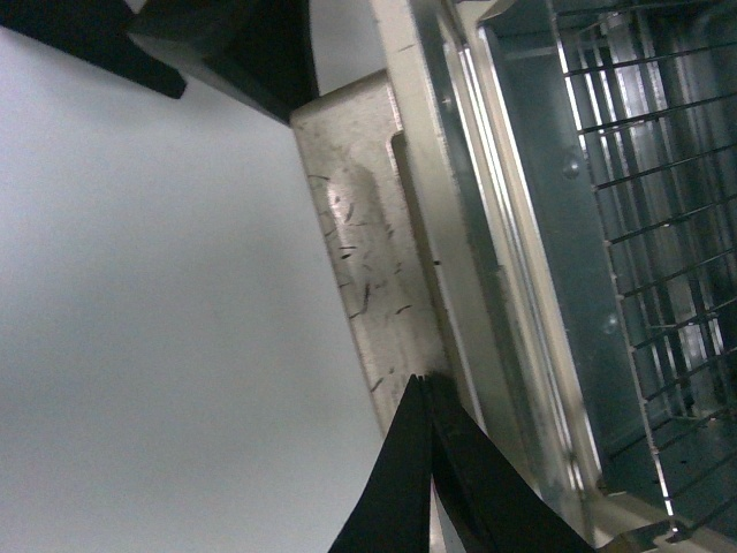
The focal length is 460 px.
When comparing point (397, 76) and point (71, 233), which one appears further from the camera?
point (71, 233)

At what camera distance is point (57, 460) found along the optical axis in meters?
0.214

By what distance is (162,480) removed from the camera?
22.9cm

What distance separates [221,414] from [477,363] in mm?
175

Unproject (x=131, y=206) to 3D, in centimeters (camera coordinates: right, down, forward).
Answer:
(-11.7, -3.7, 22.5)

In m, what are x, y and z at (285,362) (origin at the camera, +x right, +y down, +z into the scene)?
(-0.045, 0.043, 0.247)

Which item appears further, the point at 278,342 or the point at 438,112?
the point at 278,342

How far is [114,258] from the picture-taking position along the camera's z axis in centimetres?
22.3

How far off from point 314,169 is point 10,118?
0.641 ft

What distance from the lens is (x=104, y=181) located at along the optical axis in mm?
221

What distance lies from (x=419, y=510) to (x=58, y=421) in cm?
21.8

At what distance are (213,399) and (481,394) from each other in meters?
0.172

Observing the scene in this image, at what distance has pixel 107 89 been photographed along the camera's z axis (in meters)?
0.222

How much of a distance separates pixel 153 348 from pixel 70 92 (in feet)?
0.423

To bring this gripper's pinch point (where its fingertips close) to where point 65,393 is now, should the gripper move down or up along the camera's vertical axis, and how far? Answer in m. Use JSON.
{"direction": "down", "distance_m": 0.030}

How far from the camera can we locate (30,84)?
8.29 inches

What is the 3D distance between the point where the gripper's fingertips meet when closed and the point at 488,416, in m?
0.023

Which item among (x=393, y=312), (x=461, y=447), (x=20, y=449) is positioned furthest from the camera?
(x=20, y=449)

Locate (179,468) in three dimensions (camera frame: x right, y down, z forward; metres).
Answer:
(-0.096, 0.095, 0.231)

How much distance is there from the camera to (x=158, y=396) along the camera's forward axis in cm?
22.9

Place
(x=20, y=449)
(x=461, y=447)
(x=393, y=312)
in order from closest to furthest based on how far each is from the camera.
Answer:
(x=461, y=447), (x=393, y=312), (x=20, y=449)

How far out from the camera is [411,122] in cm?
9.3

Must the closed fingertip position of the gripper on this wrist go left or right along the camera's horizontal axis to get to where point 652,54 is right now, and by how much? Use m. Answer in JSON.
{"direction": "right", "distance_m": 0.138}

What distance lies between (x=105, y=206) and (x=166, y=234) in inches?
1.19

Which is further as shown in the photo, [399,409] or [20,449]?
[20,449]

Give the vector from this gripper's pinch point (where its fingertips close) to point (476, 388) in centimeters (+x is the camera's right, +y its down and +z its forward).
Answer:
(1.7, 0.2, 0.5)

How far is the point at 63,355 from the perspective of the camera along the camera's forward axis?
0.215 m
